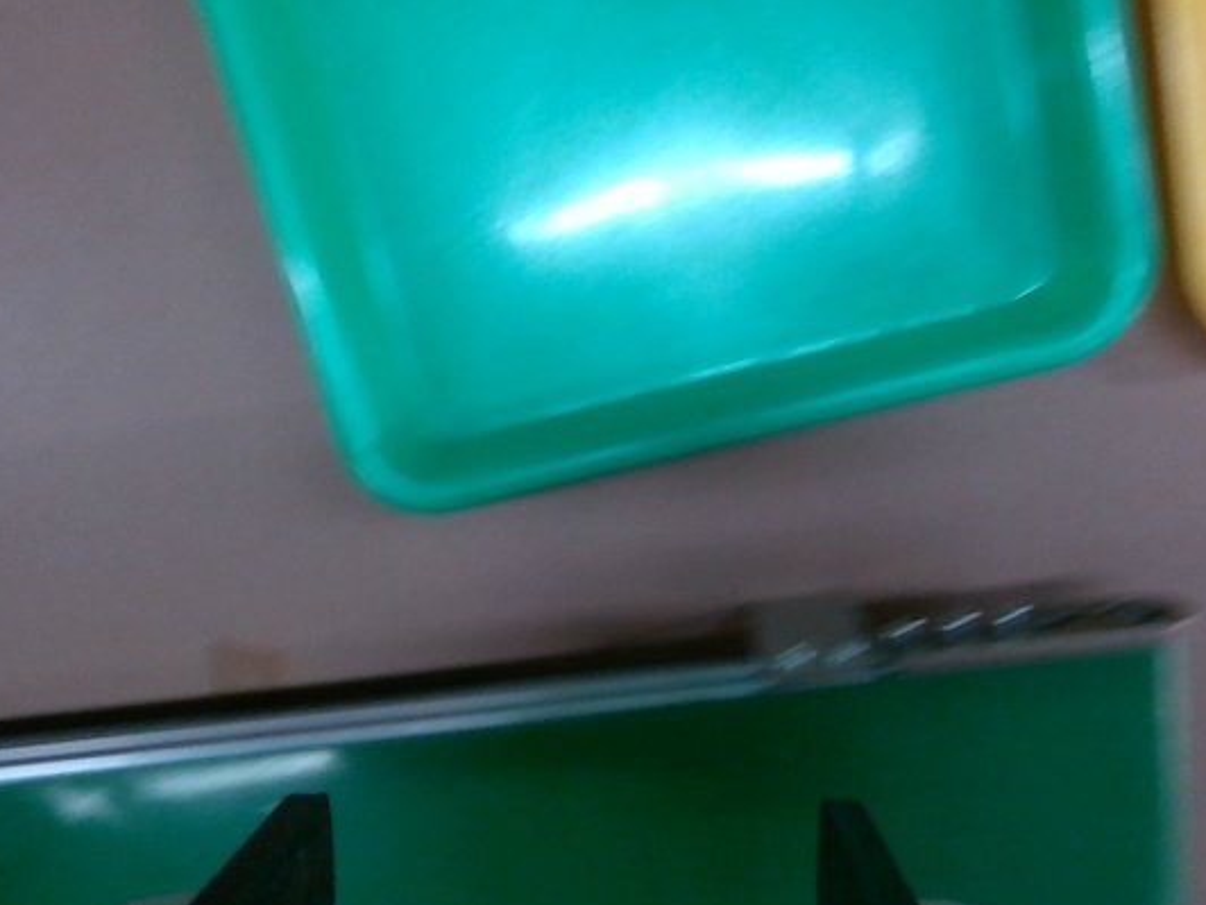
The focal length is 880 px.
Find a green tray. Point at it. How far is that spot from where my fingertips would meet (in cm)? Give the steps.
Where the fingertips would meet: at (582, 826), depth ≈ 16.4 cm
Green tray: at (613, 214), depth ≈ 28.2 cm
Forward = object depth - fingertip depth = 28.2 - 16.4 = 11.8 cm
Right of the fingertips ≈ 0.2 cm
Down from the fingertips ≈ -15.4 cm
Straight-line distance = √(forward² + right² + down²) = √(11.8² + 0.2² + (-15.4)²) = 19.4 cm
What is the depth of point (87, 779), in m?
0.263
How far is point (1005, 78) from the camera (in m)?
0.264
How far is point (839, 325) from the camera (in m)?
0.284
